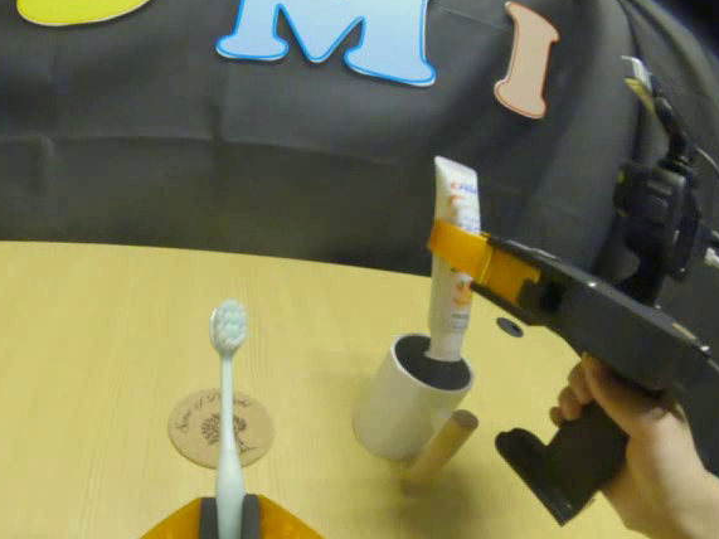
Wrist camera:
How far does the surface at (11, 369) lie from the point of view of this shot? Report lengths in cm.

Looks like 28 cm.

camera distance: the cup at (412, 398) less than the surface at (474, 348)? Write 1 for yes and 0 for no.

1

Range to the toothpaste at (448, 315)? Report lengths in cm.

29 cm or so.

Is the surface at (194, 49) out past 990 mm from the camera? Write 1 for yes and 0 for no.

0

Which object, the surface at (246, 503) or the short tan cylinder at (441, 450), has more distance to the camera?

Probably the short tan cylinder at (441, 450).

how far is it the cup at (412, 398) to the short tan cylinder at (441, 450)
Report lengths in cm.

5 cm or so.

